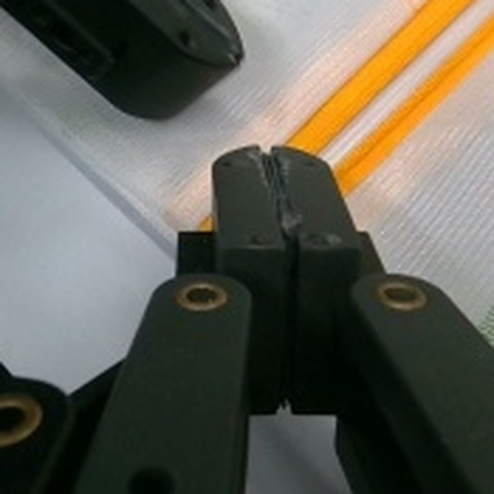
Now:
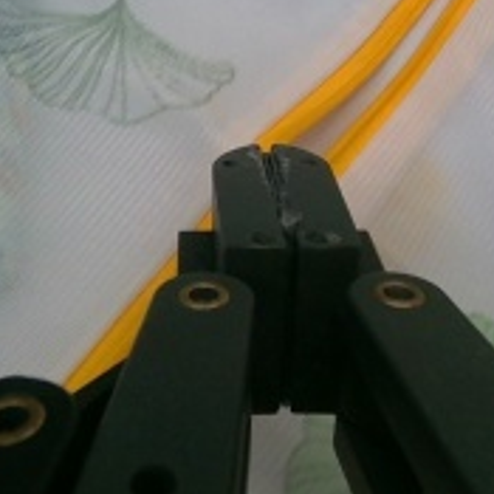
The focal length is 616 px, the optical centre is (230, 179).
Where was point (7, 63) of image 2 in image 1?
out of view
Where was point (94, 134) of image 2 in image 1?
out of view
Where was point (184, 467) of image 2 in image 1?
on the gripper
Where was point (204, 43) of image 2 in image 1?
out of view
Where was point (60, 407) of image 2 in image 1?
on the gripper
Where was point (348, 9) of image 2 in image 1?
out of view
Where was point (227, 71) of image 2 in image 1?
out of view
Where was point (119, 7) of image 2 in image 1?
out of view
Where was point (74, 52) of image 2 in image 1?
out of view
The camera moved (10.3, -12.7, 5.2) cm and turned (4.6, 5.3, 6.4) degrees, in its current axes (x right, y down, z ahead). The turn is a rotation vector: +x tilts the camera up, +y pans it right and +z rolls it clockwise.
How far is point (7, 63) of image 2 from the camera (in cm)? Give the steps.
Same point in image 1: out of view, so can't triangulate
Depth by eye ≈ 14.5 cm
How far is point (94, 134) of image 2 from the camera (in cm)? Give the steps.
Same point in image 1: out of view, so can't triangulate
Depth by eye ≈ 13.7 cm
